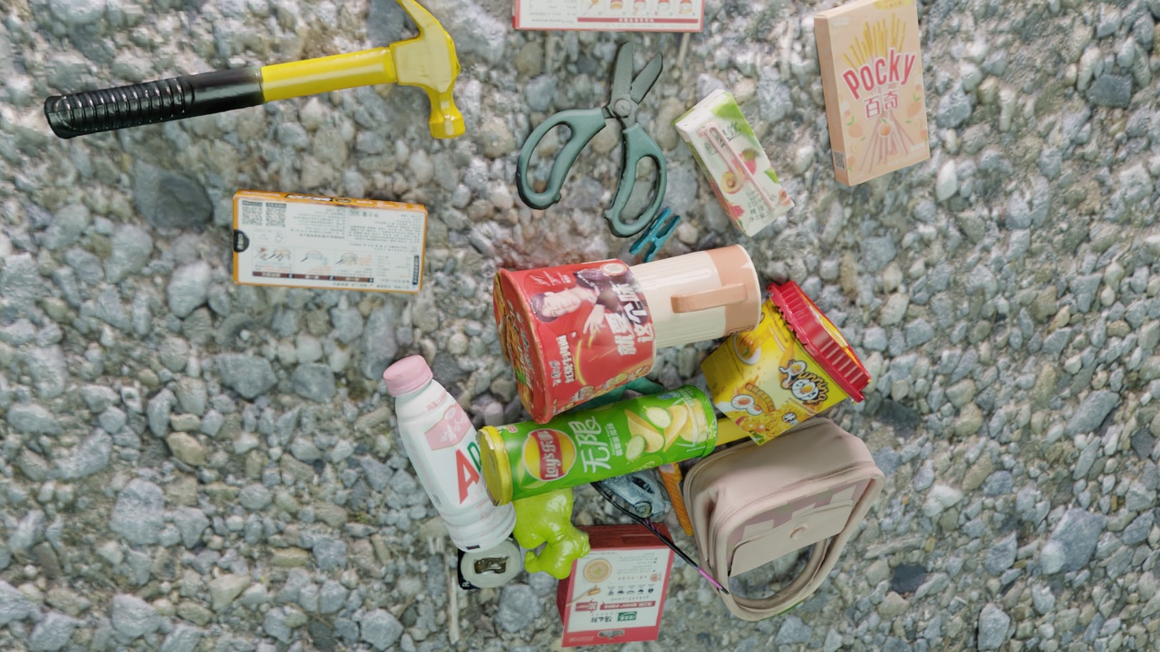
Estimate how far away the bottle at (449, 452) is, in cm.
77.9
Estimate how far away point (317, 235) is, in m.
0.683
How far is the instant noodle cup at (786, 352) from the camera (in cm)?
80.2
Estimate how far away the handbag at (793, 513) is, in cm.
89.6
